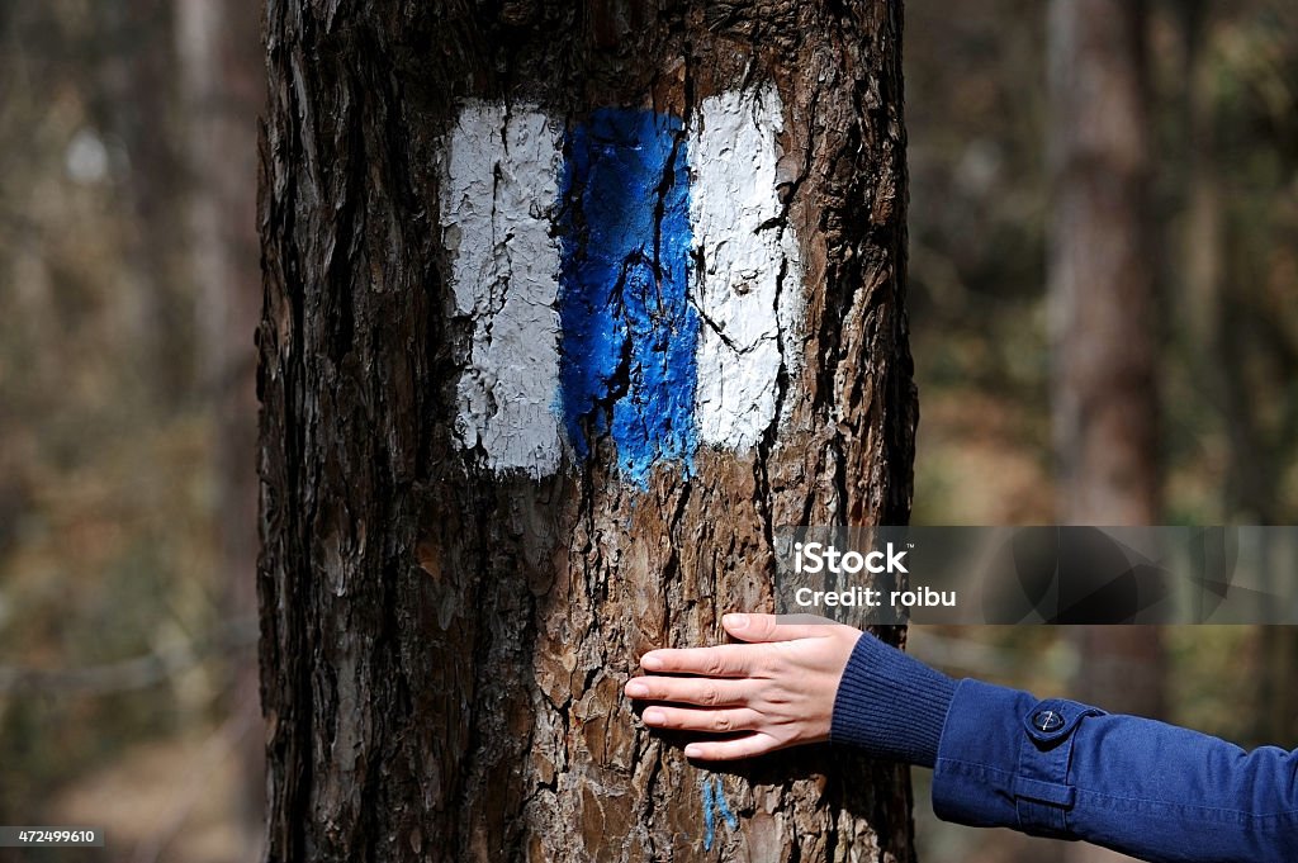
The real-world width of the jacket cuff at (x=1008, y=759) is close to ten centimetres.
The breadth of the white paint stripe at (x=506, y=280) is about seven centimetres.
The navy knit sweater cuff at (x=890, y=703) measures eight centimetres across.
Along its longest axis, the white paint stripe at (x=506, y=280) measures twenty-six centimetres.
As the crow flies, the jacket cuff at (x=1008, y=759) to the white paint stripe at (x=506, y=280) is fifty centimetres.
